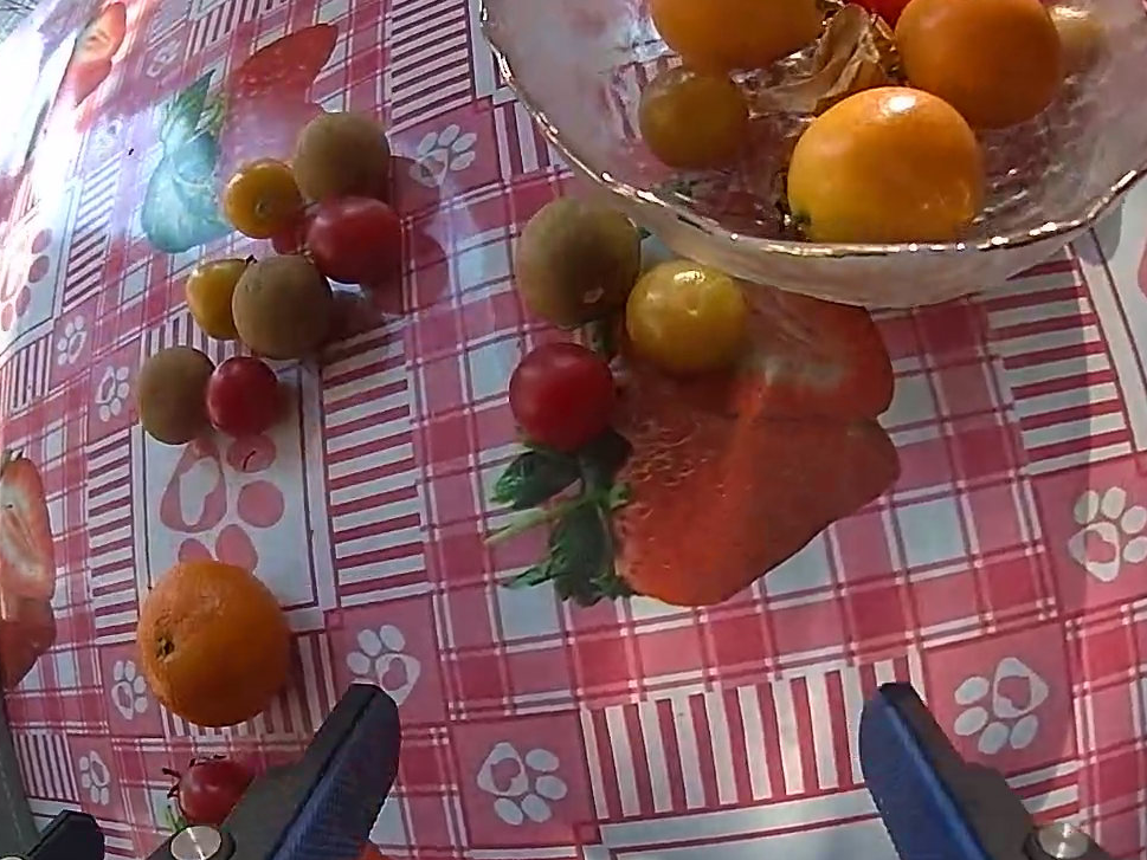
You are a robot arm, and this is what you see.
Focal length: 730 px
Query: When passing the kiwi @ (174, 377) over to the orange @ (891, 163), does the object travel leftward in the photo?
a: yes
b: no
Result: b
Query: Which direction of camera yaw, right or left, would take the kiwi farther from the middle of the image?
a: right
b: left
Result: a
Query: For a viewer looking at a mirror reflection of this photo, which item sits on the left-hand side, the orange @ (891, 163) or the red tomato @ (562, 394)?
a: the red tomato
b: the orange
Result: b
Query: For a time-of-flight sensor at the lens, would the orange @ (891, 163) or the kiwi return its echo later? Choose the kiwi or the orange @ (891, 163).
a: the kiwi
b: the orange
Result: a
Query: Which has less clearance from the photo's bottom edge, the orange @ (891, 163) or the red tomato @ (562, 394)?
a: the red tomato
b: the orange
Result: a
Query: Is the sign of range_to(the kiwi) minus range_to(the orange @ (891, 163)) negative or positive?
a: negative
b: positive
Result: b
